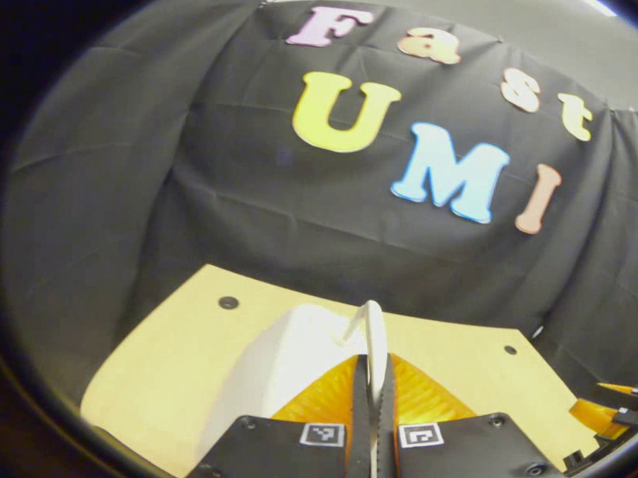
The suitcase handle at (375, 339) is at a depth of 11.9 cm.
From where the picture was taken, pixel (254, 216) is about 95.6 cm away.
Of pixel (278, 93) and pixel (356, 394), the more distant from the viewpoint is pixel (278, 93).
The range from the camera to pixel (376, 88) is 75.1 cm.
